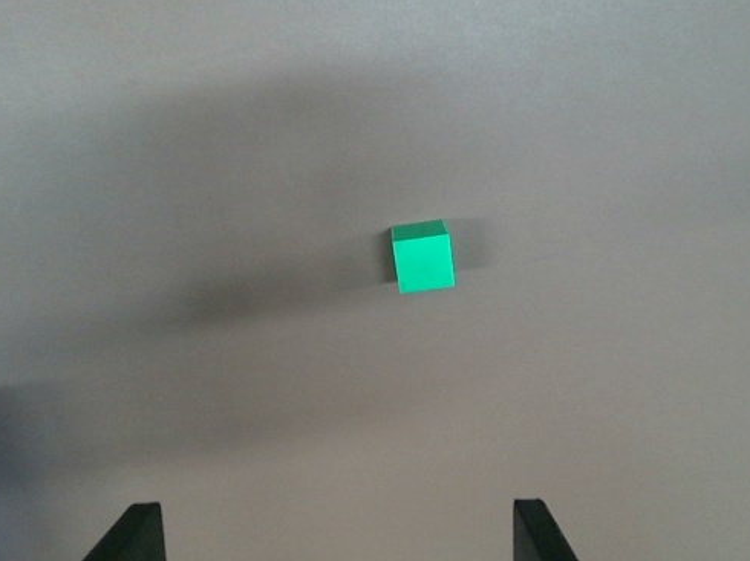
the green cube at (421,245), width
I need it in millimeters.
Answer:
36
